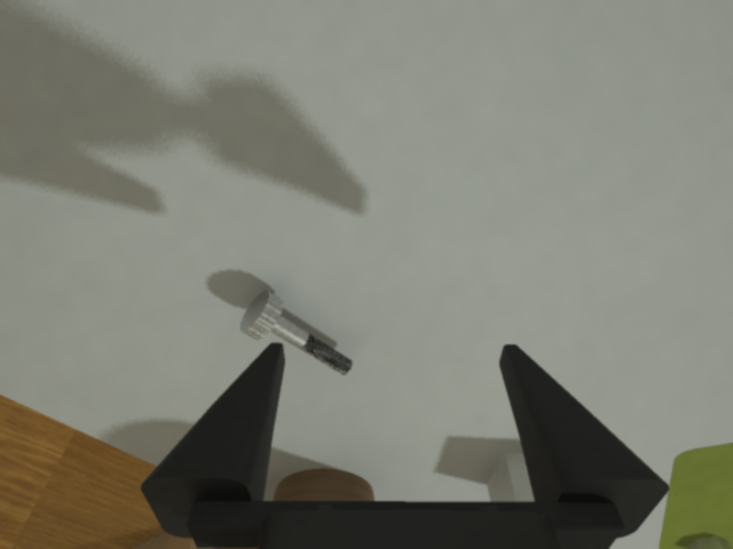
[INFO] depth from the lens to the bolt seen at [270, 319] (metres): 0.178
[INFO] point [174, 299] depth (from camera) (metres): 0.192
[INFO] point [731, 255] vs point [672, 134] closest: point [672, 134]
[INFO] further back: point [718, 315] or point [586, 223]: point [718, 315]
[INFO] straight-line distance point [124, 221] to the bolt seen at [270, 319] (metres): 0.064
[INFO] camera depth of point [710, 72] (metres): 0.137
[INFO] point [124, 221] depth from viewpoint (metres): 0.168
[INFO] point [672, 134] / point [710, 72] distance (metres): 0.019
